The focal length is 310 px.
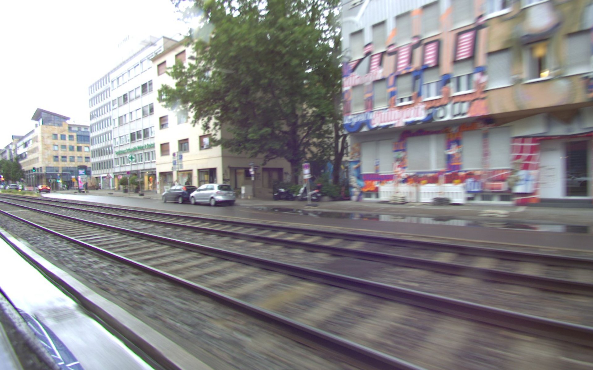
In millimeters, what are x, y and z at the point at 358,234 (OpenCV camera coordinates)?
(1837, 1348, 8506)

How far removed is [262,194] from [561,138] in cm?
1891

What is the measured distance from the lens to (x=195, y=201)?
74.9ft

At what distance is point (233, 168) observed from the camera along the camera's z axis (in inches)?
1227

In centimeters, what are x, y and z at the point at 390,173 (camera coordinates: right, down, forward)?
(605, -65, 1899)

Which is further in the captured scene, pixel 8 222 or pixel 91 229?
pixel 8 222

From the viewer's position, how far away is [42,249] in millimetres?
8014

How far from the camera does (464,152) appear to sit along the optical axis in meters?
16.3

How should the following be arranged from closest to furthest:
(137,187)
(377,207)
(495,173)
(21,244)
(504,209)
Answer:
(21,244)
(504,209)
(495,173)
(377,207)
(137,187)

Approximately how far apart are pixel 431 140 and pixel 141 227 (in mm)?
15218

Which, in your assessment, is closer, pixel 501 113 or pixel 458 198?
pixel 501 113

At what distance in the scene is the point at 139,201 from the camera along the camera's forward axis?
34212 mm

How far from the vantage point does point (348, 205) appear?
19.3m

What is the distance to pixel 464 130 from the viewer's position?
16106 mm

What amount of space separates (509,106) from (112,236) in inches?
665

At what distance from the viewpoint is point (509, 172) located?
14855 mm

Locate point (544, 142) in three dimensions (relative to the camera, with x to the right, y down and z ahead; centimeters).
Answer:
(1195, -192, 1459)

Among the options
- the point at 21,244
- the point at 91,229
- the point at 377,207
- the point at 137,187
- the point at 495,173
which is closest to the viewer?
the point at 21,244

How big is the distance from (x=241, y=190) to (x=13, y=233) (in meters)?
17.3

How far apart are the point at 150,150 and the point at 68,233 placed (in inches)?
1376

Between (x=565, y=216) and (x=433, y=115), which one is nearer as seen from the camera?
(x=565, y=216)

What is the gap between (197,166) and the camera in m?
32.8

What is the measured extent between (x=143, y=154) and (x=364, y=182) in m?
36.8
